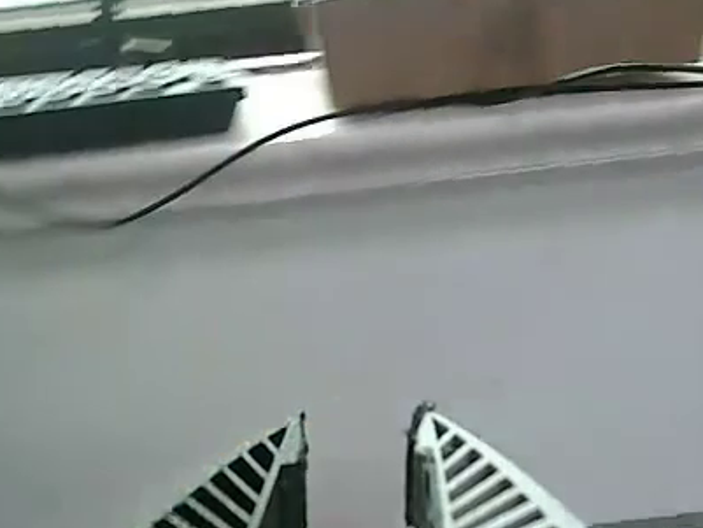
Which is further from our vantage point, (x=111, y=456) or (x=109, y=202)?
(x=111, y=456)

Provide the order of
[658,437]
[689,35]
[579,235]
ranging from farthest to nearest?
[658,437] > [579,235] > [689,35]

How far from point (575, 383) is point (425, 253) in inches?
4.90

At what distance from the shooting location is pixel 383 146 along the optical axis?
1.276 feet

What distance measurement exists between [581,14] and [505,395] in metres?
0.206

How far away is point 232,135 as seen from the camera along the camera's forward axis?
14.99 inches

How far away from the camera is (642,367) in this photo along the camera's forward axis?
45.8 centimetres

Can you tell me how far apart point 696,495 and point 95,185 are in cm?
40.0

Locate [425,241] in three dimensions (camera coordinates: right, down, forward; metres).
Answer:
(0.038, -0.012, 0.413)

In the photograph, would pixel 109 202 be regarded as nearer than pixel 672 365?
Yes

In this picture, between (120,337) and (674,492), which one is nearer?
(120,337)

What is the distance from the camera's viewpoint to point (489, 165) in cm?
40.1

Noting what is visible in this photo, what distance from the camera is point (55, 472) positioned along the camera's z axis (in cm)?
44.0

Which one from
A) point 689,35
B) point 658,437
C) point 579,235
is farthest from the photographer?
point 658,437

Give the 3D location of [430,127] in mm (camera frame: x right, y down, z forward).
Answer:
(38, -65, 387)

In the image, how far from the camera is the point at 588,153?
40.4 cm

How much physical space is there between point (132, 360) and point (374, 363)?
13.1 centimetres

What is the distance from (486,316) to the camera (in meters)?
0.434

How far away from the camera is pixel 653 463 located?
18.95 inches

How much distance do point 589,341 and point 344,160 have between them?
177 millimetres

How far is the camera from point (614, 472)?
1.577ft

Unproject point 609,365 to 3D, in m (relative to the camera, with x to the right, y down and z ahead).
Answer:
(0.148, 0.059, 0.455)

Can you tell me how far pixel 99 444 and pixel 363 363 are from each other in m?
0.155
